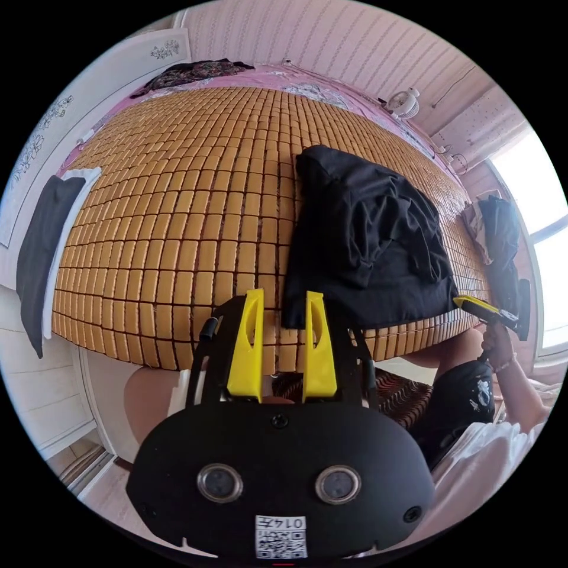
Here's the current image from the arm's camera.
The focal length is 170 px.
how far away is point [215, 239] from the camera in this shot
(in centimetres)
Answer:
The camera is 19.6 cm from point [215, 239].
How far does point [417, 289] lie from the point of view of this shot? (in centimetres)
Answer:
25.8 cm from the camera.
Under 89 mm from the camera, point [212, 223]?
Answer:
No
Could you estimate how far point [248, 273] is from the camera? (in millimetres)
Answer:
Point [248, 273] sits about 197 mm away.
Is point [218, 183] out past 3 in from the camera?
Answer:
Yes
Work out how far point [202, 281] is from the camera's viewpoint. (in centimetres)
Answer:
Roughly 18.4 cm.
